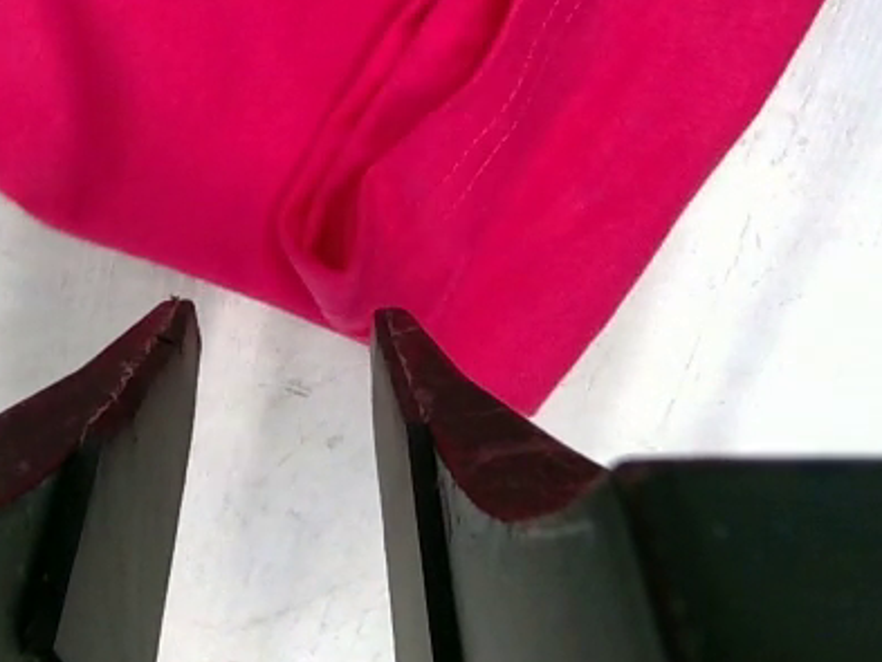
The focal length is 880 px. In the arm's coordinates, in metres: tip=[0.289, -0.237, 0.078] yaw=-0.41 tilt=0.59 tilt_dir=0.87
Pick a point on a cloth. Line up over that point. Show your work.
Cloth: at (342, 1)
Where the gripper would land: (243, 216)
Error right in the image ≈ 0.023 m
Error up in the image ≈ 0.049 m
Image right, in the arm's axes = (cos(yaw), sin(yaw)) = (cos(-0.41), sin(-0.41)) = (0.917, -0.399)
Image up, in the arm's axes = (-sin(yaw), cos(yaw)) = (0.399, 0.917)
Move = error right × image right + error up × image up = 0.023 × (0.917, -0.399) + 0.049 × (0.399, 0.917) = (0.041, 0.036) m
Target = tip + move = (0.289, -0.237) + (0.041, 0.036) = (0.330, -0.201) m
Length of the move = √(0.041² + 0.036²) = 0.055 m
Already lined up (within 0.02 m)? 0.055 ≥ 0.02, so no
